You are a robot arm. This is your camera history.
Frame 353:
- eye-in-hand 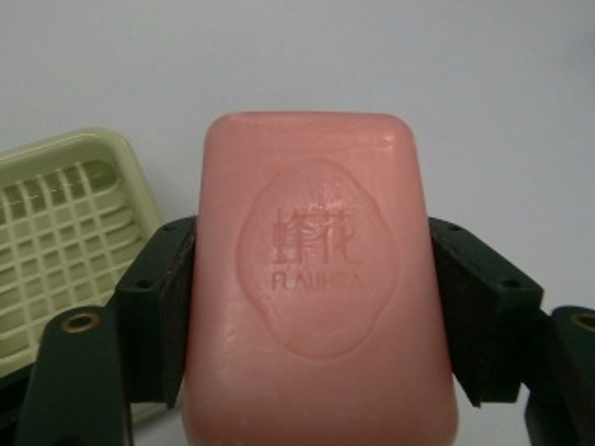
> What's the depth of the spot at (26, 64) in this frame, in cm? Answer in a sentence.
Along the camera's viewing axis, the spot at (26, 64) is 23.5 cm out.
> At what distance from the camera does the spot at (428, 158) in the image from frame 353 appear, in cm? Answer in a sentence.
The camera's distance to the spot at (428, 158) in the image from frame 353 comes out to 23.0 cm.
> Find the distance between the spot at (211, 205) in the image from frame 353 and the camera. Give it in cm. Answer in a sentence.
The camera's distance to the spot at (211, 205) in the image from frame 353 comes out to 8.6 cm.
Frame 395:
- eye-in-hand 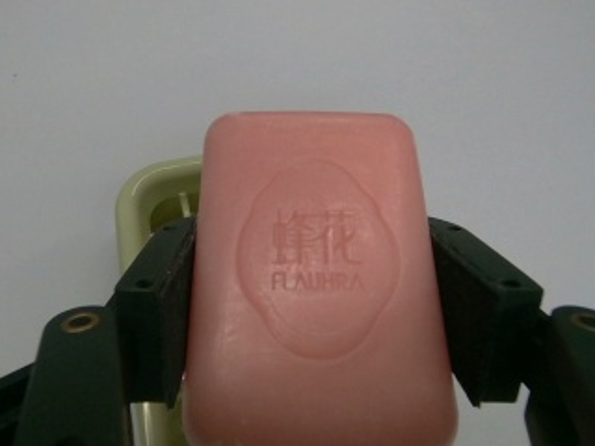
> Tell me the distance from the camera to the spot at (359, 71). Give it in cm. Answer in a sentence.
Seen from the camera, the spot at (359, 71) lies at a depth of 23.9 cm.
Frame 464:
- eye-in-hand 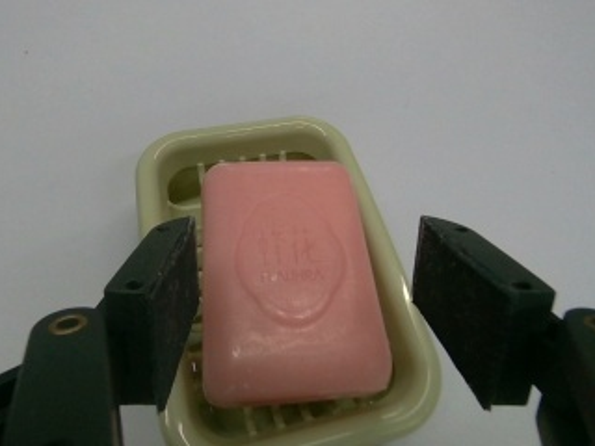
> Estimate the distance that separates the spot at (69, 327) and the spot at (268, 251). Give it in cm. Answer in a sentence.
Measured point to point, the spot at (69, 327) and the spot at (268, 251) are 6.4 cm apart.
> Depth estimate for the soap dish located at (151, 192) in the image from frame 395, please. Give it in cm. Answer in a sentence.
From where the picture was taken, the soap dish located at (151, 192) in the image from frame 395 is about 15.2 cm away.
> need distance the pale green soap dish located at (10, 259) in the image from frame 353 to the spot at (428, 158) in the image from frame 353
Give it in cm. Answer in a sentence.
Measured point to point, the pale green soap dish located at (10, 259) in the image from frame 353 and the spot at (428, 158) in the image from frame 353 are 21.0 cm apart.
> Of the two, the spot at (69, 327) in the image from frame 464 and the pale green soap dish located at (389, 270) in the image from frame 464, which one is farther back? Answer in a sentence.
Of the spot at (69, 327) in the image from frame 464 and the pale green soap dish located at (389, 270) in the image from frame 464, the camera is farther from the pale green soap dish located at (389, 270) in the image from frame 464.
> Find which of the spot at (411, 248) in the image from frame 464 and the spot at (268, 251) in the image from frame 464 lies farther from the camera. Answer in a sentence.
Looking at the spot at (411, 248) in the image from frame 464 and the spot at (268, 251) in the image from frame 464, the one further back is the spot at (411, 248) in the image from frame 464.
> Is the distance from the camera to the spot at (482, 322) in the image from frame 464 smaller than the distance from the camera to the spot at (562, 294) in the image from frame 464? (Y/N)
Y
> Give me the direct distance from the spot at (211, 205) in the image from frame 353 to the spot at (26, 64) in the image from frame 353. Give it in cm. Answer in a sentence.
The straight-line distance between the spot at (211, 205) in the image from frame 353 and the spot at (26, 64) in the image from frame 353 is 23.1 cm.
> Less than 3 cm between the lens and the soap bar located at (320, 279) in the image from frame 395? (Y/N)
N
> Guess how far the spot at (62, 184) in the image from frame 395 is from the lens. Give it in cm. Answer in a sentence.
From where the picture was taken, the spot at (62, 184) in the image from frame 395 is about 18.1 cm away.
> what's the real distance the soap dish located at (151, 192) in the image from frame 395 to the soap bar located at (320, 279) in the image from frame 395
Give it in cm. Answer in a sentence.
The soap dish located at (151, 192) in the image from frame 395 and the soap bar located at (320, 279) in the image from frame 395 are 9.8 cm apart.
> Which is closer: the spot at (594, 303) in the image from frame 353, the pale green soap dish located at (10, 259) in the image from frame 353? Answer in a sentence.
Of the spot at (594, 303) in the image from frame 353 and the pale green soap dish located at (10, 259) in the image from frame 353, the one in front from the camera's view is the pale green soap dish located at (10, 259) in the image from frame 353.
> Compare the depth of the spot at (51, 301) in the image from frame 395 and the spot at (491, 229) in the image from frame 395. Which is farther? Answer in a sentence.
For the spot at (51, 301) in the image from frame 395 versus the spot at (491, 229) in the image from frame 395, the deeper object is the spot at (491, 229) in the image from frame 395.
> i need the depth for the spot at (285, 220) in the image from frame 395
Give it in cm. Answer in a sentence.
The camera's distance to the spot at (285, 220) in the image from frame 395 comes out to 8.3 cm.
